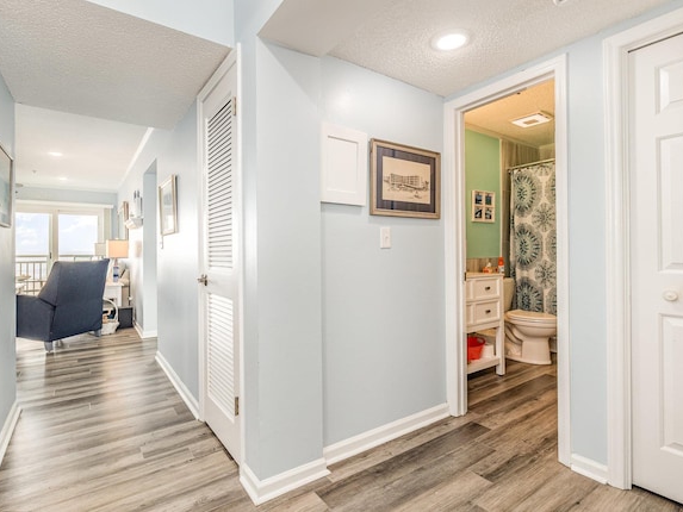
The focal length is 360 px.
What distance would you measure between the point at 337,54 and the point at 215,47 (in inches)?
24.5

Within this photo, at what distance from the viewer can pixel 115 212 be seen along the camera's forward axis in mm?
7373

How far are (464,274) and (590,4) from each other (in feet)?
4.96

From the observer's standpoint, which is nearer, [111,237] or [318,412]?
[318,412]

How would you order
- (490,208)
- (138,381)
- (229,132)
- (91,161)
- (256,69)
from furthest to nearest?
(91,161), (490,208), (138,381), (229,132), (256,69)

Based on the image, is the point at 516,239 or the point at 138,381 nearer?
the point at 138,381

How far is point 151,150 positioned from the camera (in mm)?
3819

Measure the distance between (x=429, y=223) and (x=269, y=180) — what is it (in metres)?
1.19

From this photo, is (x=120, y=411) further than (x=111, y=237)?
No

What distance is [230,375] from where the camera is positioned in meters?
1.94

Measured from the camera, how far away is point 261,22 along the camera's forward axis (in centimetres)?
151

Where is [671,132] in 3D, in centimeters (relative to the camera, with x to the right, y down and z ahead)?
(140, -53, 161)

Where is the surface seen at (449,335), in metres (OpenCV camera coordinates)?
(0.72, 0.53, 2.47)

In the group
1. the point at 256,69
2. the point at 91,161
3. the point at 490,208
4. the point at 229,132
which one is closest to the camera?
the point at 256,69

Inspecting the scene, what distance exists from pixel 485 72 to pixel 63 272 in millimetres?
4235

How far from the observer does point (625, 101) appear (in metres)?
1.71

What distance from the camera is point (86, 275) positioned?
395 centimetres

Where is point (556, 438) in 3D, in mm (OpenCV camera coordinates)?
(1239, 1060, 2156)

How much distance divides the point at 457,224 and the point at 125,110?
2.44 meters

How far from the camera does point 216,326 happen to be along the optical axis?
215 centimetres

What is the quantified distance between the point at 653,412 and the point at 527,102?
241 centimetres

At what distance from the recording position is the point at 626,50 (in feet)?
5.59

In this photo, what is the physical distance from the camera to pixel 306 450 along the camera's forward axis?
1732mm
